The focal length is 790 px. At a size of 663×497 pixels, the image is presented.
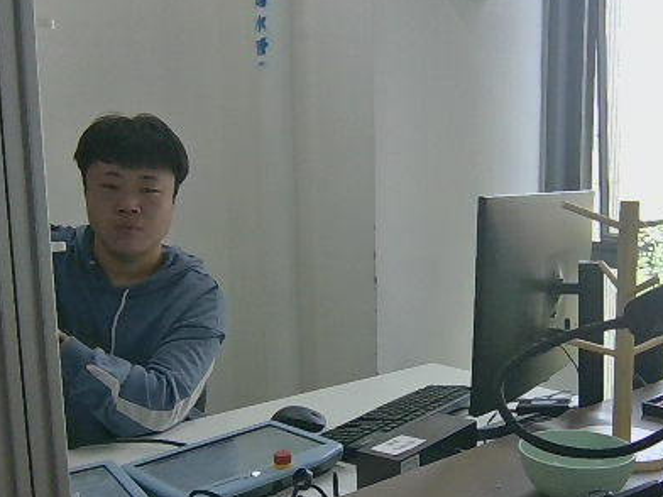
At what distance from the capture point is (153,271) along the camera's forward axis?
1.66 m

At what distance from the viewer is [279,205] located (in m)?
2.80

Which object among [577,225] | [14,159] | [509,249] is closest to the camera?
[14,159]

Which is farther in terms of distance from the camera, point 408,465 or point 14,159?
point 408,465

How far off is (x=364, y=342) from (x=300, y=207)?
531 millimetres

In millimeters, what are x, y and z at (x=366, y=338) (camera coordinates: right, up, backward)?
(117, -306, -2651)

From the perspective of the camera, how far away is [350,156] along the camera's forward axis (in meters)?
2.63

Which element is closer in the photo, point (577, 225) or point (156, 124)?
point (577, 225)

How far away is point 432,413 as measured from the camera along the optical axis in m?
1.45

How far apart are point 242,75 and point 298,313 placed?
2.851 ft

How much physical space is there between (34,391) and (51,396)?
0.01m

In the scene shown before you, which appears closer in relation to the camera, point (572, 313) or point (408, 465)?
point (408, 465)

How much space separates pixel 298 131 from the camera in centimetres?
277.0

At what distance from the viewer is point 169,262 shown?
1667 mm

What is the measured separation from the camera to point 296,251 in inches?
111.28

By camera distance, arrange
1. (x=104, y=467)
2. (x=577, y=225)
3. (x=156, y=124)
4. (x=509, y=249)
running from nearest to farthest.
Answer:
1. (x=509, y=249)
2. (x=104, y=467)
3. (x=577, y=225)
4. (x=156, y=124)

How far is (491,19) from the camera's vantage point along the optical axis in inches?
114.87

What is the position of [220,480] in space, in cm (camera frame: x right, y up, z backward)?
(-16.4, -34.4, -116.0)

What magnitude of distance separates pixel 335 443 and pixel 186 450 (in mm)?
245

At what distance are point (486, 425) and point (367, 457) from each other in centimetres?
31.4

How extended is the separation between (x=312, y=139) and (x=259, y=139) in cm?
22.5

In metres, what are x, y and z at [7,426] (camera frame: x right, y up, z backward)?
(-0.260, -0.145, -0.651)

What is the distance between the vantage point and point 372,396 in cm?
169.3
